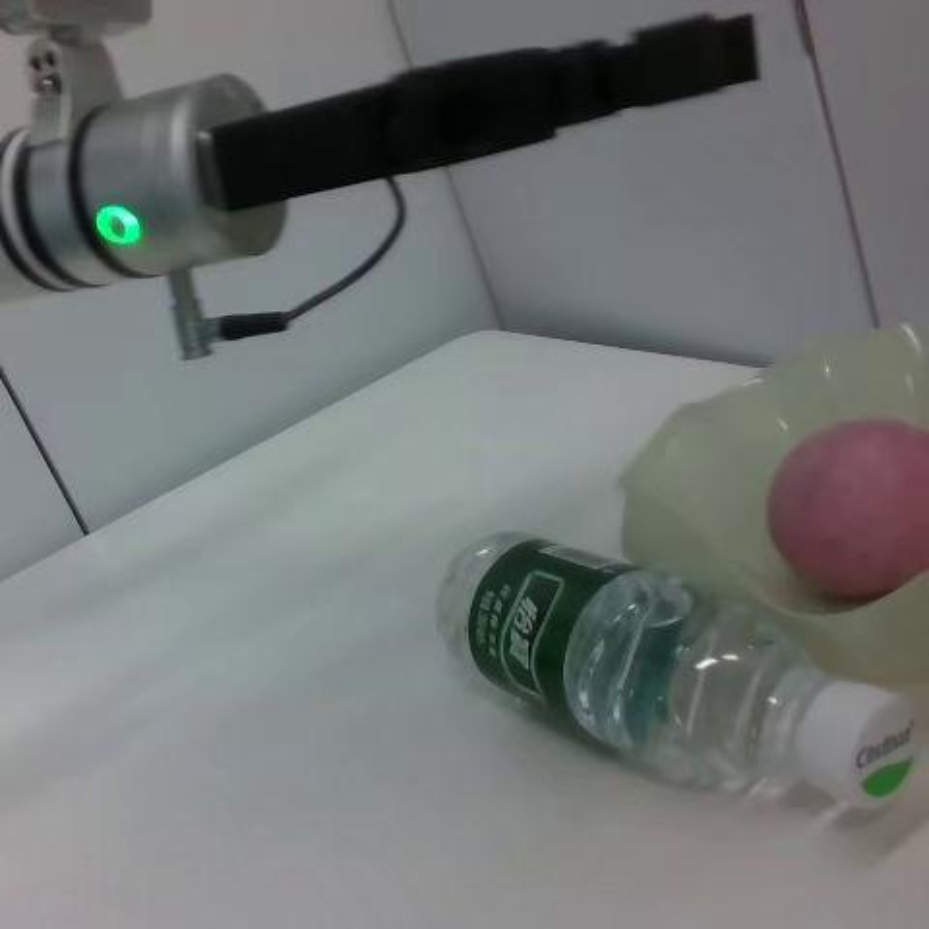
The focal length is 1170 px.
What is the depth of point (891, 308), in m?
0.549
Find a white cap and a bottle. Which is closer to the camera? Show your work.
White cap: at (858, 744), depth ≈ 30.9 cm
Bottle: at (664, 672), depth ≈ 35.5 cm
Depths: 30.9 < 35.5
Closer: white cap
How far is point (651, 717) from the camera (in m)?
0.358
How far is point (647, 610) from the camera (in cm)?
36.7
